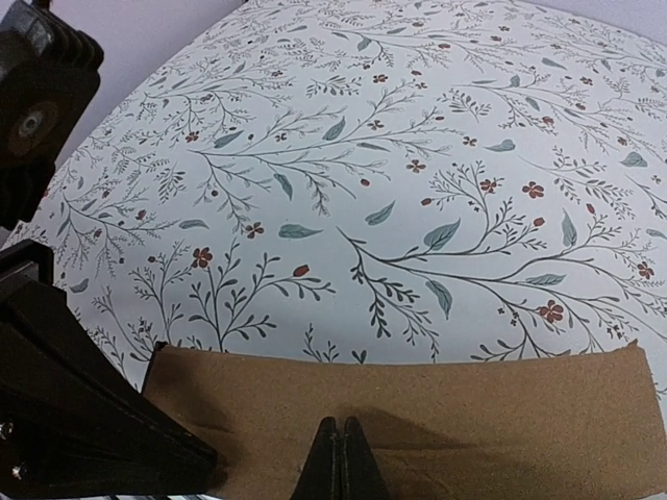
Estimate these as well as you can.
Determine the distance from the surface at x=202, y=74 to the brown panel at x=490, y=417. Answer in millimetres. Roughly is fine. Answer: About 507mm
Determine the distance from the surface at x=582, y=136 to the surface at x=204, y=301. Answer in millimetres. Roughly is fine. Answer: About 342mm
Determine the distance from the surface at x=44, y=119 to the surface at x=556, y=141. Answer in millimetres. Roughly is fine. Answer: About 331mm
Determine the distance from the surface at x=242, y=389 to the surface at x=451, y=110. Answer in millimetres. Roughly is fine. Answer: About 287mm
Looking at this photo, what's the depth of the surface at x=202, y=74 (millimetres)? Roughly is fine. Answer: About 433mm
